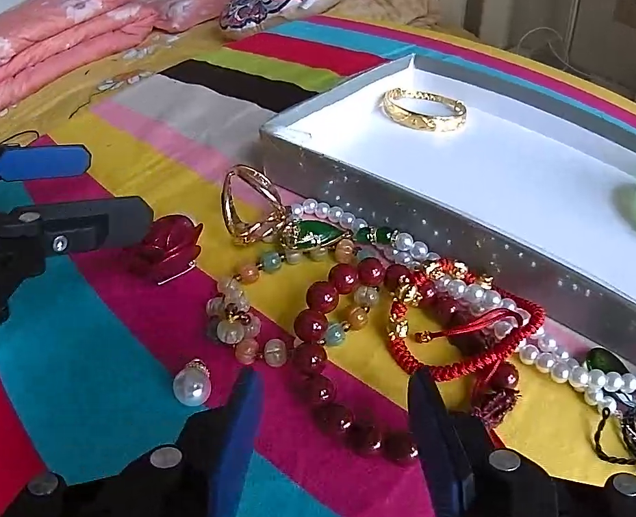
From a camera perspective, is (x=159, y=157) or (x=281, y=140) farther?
(x=159, y=157)

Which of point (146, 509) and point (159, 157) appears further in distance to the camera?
point (159, 157)

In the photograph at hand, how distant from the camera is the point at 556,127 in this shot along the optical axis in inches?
10.07

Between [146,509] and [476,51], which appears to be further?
[476,51]

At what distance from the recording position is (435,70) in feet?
0.974

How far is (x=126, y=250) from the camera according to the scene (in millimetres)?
201

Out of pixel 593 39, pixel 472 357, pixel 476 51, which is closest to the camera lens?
pixel 472 357

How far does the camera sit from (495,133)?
0.263 metres

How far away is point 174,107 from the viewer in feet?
1.054

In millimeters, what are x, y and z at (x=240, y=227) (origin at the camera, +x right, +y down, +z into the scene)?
(-36, -15, 194)

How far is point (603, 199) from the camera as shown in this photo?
213 mm

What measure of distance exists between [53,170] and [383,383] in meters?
0.207

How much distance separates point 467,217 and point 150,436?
14.5cm

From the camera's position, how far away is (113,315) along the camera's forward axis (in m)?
0.172

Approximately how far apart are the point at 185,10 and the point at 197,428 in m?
1.377

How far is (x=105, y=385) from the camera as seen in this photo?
0.148 meters

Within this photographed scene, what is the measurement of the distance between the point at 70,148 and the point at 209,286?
123 mm

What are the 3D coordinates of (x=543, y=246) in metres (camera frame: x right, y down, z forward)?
(0.111, -0.007, 0.188)

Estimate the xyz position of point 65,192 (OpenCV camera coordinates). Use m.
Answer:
(-0.170, -0.046, 0.246)

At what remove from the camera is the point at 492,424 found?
124mm

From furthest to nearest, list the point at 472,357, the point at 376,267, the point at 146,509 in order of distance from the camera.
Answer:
the point at 376,267
the point at 472,357
the point at 146,509

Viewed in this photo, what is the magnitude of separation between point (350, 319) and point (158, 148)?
19.5 centimetres

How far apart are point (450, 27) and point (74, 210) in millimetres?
1103
